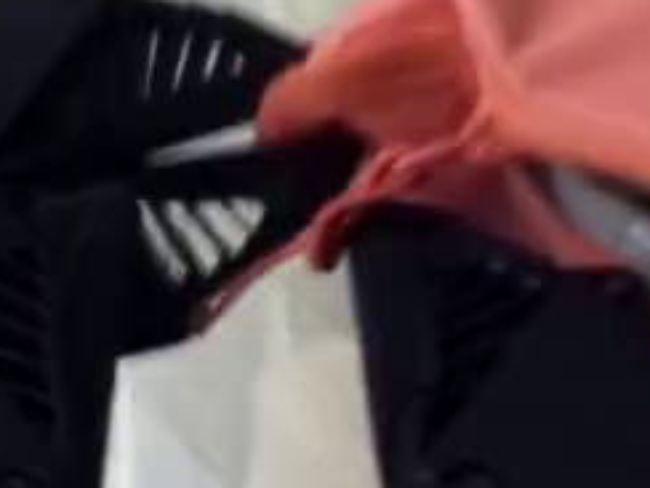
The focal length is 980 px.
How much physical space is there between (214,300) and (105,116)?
1.81 inches

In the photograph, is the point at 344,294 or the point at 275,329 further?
the point at 275,329

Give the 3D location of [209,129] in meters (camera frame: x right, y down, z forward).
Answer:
(-0.026, -0.025, 0.212)

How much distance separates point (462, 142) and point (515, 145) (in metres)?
0.010

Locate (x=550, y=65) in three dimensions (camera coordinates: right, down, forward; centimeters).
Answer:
(4.5, -3.6, 19.9)

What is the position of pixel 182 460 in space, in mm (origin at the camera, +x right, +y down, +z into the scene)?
(-56, 83, 385)

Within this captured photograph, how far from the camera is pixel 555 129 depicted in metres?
0.196

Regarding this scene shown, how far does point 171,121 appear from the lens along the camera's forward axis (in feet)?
0.682

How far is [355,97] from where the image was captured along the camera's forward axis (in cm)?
20.5

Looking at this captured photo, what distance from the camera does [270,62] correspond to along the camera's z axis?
0.695 ft

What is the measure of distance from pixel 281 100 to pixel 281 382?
6.29 inches

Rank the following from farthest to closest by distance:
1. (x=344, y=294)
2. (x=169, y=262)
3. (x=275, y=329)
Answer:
(x=275, y=329)
(x=344, y=294)
(x=169, y=262)

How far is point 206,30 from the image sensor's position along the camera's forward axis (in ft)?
0.682

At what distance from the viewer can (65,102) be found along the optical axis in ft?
0.666

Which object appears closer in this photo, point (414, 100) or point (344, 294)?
point (414, 100)

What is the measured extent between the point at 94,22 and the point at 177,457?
0.228 m

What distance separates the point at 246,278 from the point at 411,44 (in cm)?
6.1

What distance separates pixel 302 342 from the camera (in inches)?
13.25

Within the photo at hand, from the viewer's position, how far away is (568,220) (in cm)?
19.9

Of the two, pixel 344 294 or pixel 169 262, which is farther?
pixel 344 294

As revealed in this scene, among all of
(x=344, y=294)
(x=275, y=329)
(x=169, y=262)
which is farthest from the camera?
(x=275, y=329)

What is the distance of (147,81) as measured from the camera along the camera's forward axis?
0.678 feet
